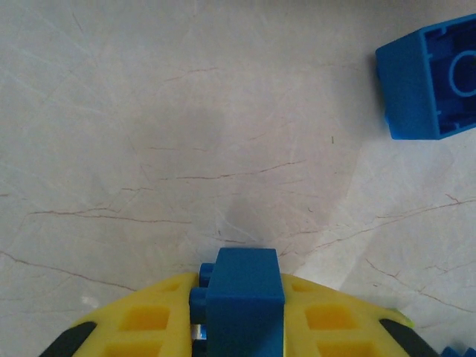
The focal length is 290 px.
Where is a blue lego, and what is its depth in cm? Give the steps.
Pixel: (427, 67)
Edge pixels: (425, 27), (425, 138)
Apparent size = 138 − 27 = 111 px
Physical size ≈ 3.1 cm
Depth = focal length × physical size / apparent size = 290 × 3.1 / 111 = 8.1 cm
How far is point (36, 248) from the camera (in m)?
0.09
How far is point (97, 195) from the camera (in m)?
0.09
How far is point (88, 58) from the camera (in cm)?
8.6
